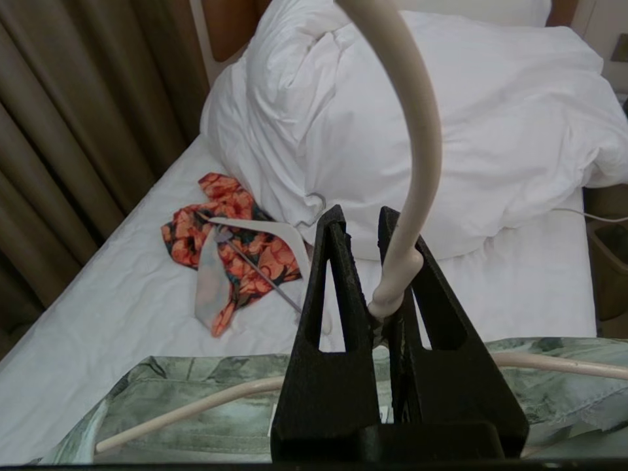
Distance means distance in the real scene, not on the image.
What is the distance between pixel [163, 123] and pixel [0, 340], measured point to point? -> That's roughly 1.11 metres.
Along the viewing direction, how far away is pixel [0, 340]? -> The depth is 1.64 metres.
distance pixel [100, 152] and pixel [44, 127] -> 0.24 metres
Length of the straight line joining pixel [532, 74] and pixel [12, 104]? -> roughly 1.60 metres
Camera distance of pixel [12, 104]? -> Maybe 1.45 metres.
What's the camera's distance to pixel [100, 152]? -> Looks like 1.75 metres.
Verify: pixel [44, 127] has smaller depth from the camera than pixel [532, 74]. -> nope
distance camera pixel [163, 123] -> Looks like 2.01 metres.
